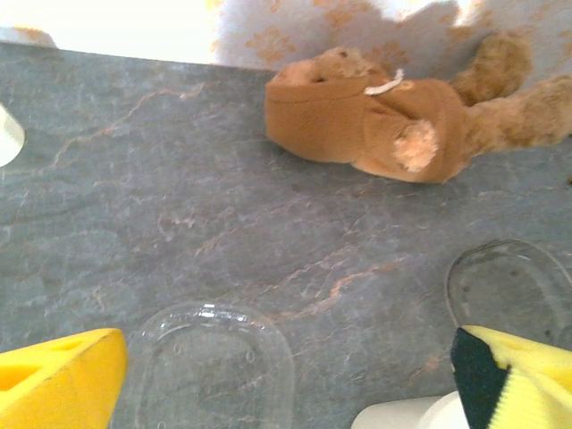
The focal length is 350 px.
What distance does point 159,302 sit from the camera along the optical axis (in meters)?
0.328

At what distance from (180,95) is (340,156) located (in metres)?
0.209

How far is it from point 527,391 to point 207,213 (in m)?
0.329

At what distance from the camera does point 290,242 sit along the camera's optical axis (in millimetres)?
365

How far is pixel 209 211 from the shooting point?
1.210 feet

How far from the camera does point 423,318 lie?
0.350 meters

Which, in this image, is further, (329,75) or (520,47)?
(520,47)

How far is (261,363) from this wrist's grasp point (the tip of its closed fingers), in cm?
24.6

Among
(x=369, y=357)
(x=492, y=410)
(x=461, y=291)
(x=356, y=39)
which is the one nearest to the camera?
(x=492, y=410)

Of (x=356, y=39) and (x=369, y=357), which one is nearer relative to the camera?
(x=369, y=357)

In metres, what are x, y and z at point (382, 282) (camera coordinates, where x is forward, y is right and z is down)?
(0.360, 0.104, 0.069)

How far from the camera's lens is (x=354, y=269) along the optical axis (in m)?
0.362

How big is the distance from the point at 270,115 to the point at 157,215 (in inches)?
6.11

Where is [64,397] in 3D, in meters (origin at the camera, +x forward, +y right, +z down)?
(0.071, -0.044, 0.037)

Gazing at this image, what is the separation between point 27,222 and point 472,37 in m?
0.521

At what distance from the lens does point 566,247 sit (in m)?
0.400

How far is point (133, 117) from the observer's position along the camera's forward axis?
1.323 ft

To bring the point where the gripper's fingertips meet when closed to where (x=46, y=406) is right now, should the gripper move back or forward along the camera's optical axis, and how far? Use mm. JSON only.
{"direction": "back", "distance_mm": 27}

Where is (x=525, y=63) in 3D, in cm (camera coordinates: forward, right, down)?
(37.4, 26.1, -16.3)

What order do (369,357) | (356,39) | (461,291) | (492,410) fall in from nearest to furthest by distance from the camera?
(492,410), (369,357), (461,291), (356,39)

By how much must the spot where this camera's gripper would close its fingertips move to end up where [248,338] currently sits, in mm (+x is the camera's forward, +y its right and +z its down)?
(231, -31, 79)

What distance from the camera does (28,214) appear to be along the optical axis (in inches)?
13.64

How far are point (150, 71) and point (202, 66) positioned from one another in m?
0.064

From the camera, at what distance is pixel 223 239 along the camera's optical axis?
1.177ft

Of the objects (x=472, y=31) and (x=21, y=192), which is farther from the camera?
(x=472, y=31)

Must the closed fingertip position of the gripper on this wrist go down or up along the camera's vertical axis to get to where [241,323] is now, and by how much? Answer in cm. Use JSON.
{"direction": "down", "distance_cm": 6.7}

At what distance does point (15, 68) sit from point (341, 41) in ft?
1.267
